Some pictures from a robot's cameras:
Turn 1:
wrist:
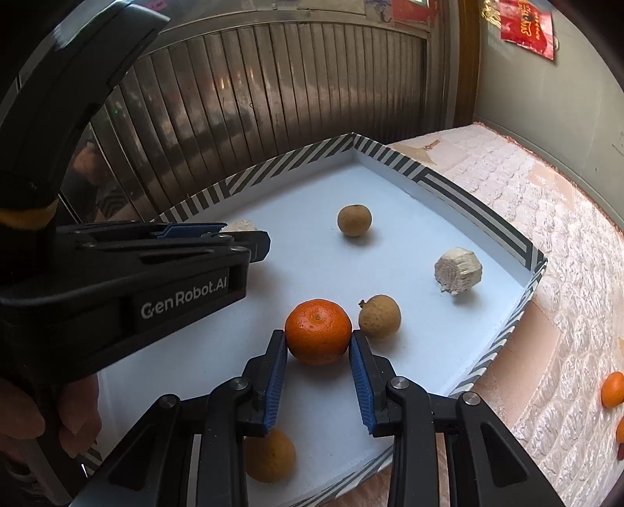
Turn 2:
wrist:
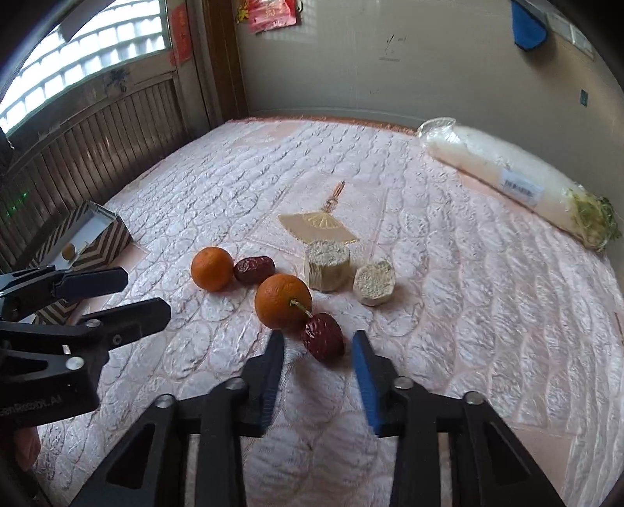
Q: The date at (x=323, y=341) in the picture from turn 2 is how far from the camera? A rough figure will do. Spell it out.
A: Five inches.
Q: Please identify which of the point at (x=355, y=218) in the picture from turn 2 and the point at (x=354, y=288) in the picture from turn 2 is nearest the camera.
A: The point at (x=354, y=288) in the picture from turn 2.
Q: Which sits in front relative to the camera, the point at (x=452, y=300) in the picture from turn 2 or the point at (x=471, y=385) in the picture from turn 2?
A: The point at (x=471, y=385) in the picture from turn 2.
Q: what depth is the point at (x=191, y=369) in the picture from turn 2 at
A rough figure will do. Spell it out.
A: Five inches.
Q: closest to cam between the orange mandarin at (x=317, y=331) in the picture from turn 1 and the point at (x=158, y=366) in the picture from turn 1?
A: The orange mandarin at (x=317, y=331) in the picture from turn 1.
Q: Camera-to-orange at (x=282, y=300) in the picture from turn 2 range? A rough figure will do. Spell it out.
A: Five inches.
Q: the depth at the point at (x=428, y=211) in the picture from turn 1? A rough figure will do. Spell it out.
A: Seven inches.
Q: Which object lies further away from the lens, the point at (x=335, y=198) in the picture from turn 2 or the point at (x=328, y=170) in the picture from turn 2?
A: The point at (x=328, y=170) in the picture from turn 2.
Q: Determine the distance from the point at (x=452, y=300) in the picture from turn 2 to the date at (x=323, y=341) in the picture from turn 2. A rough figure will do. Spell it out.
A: Four inches.
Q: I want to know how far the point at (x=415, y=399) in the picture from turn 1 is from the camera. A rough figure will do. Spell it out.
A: Three inches.
